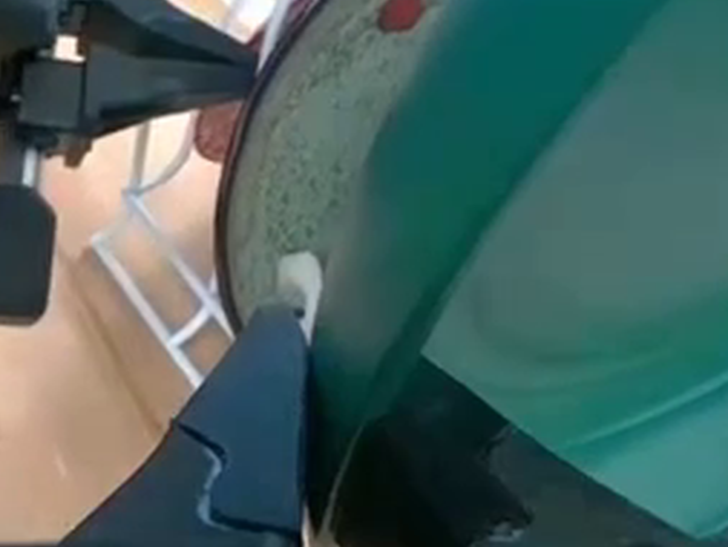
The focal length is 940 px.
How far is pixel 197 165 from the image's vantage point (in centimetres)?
48.0

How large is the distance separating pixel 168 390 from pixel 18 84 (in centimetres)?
16.4

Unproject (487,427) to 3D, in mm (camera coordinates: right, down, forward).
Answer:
(9, 12, 77)

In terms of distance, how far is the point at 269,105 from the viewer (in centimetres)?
26.4

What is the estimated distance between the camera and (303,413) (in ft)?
0.26

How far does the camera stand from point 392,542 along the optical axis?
0.246 ft

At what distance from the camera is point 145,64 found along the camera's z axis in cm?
29.6

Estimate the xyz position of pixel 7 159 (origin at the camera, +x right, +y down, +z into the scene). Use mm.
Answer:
(-113, -36, 283)

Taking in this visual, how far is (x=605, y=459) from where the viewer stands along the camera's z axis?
19.3 cm

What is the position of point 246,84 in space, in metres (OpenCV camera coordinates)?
(-0.042, -0.067, 0.322)

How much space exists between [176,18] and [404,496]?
0.26 meters

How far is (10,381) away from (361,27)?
0.22 meters

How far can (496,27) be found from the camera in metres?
0.07

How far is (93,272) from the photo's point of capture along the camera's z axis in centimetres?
42.6

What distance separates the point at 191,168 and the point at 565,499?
0.43 m

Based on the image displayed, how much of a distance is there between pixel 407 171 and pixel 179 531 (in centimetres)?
3.6

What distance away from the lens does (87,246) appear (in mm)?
435
